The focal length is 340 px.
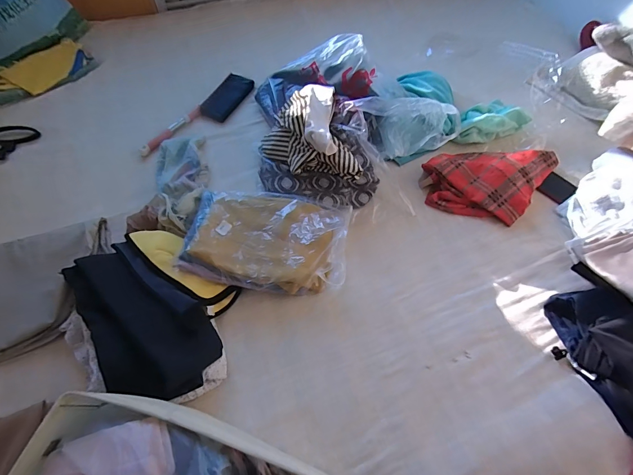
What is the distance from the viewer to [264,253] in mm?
769

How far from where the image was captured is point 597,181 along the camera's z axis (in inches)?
35.18

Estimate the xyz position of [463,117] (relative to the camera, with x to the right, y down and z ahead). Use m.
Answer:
(0.438, -0.356, 1.023)

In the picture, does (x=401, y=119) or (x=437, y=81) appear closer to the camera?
(x=401, y=119)

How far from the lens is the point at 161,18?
137.2 centimetres

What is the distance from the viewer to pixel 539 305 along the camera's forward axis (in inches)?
29.81

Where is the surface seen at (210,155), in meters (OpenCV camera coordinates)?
(-0.298, -0.230, 0.964)

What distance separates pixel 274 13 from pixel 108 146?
2.662 ft

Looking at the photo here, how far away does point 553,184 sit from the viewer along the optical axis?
0.920 meters

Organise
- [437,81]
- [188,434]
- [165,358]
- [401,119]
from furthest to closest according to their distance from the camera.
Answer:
1. [437,81]
2. [401,119]
3. [165,358]
4. [188,434]

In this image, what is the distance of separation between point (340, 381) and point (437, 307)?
0.269 meters

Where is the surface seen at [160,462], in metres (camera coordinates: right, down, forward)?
(-0.198, 0.285, 0.435)

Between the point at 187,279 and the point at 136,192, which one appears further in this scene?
the point at 136,192

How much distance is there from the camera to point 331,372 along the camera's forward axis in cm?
68.8

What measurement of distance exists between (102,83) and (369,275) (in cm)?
102.9

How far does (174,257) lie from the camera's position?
2.425 feet

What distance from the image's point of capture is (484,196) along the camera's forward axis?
0.874m

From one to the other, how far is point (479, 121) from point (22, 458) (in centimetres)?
116.5

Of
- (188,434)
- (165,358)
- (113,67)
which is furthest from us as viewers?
(113,67)

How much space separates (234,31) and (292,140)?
2.353 ft

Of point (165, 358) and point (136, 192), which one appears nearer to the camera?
point (165, 358)

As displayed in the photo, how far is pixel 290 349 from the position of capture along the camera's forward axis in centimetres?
71.0

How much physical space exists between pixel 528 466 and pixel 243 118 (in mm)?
1055
